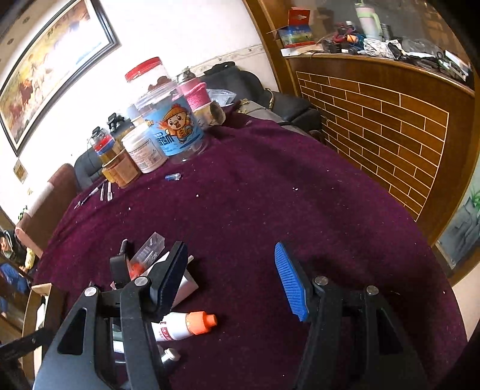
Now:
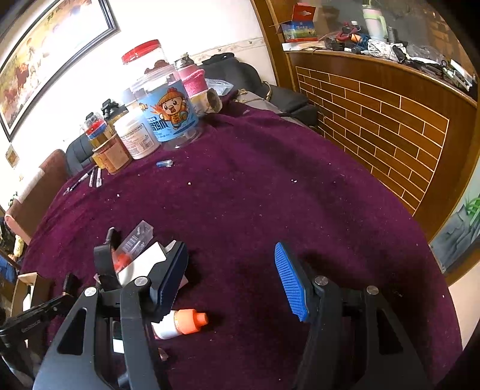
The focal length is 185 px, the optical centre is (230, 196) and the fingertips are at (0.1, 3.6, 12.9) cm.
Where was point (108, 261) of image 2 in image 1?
[123, 271]
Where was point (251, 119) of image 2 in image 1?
[253, 130]
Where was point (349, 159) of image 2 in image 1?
[348, 165]
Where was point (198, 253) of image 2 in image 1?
[206, 260]
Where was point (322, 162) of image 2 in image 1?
[321, 169]
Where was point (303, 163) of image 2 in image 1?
[303, 171]
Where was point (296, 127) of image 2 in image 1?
[296, 135]
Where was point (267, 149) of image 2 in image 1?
[269, 159]
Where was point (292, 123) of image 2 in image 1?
[292, 132]
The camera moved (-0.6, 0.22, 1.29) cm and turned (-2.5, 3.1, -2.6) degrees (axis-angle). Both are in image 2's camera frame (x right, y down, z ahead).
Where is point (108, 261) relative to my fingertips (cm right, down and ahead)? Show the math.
Same point in image 1: (123, 271)
Lens distortion: too large to triangulate
Estimated depth ≈ 13.1 cm
Right of the camera ≈ -10.8 cm
Down from the camera ≈ 5.7 cm
From the fingertips = (right, down, depth) − fingertips = (-10.8, 5.7, 13.1) − (0.1, 3.6, 12.9) = (-10.9, 2.1, 0.2) cm
Between the fingers? no
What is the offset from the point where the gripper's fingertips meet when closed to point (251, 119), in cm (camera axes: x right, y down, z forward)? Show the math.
Same point in image 1: (253, 130)
Lens distortion: small
With the camera's turn undone = (253, 130) rotated by (2.5, -3.1, 2.6) degrees = (246, 122)
Shift in x = 246 − 251 = -5 px, too small to triangulate
Estimated depth ≈ 29.0 cm
Right of the camera ≈ 3.5 cm
Down from the camera ≈ -12.9 cm
From the fingertips = (right, down, depth) − fingertips = (3.5, -12.9, 29.0) − (0.1, 3.6, 12.9) = (3.4, -16.5, 16.1) cm
Between the fingers? no
